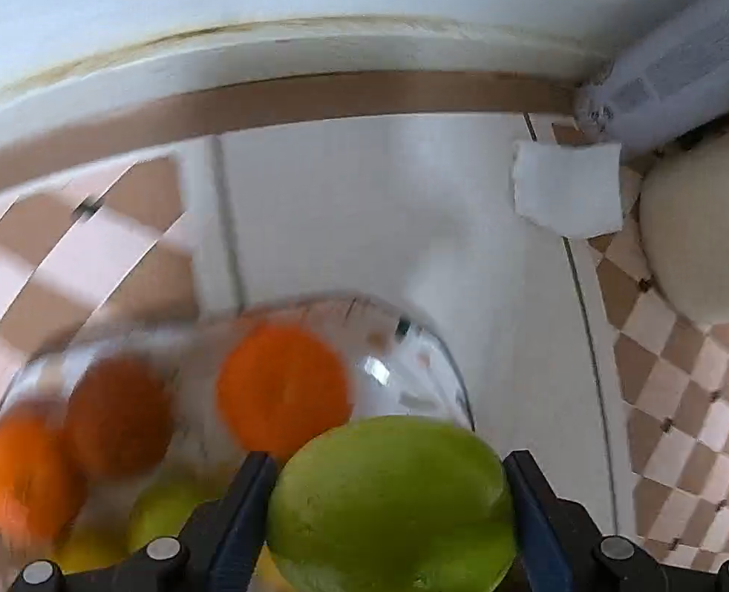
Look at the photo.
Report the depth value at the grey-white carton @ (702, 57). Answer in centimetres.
approx. 20.0 cm
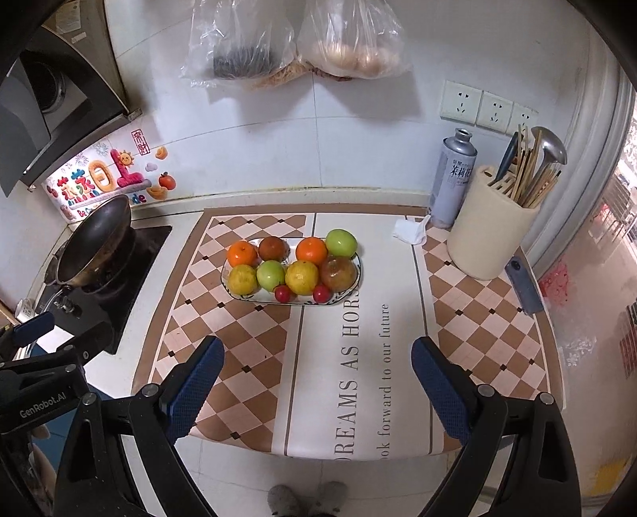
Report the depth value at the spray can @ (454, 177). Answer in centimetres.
approx. 43.8 cm
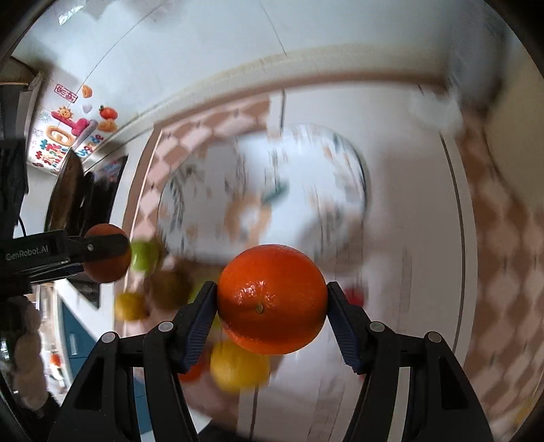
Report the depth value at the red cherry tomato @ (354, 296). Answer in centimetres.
approx. 18.7 cm
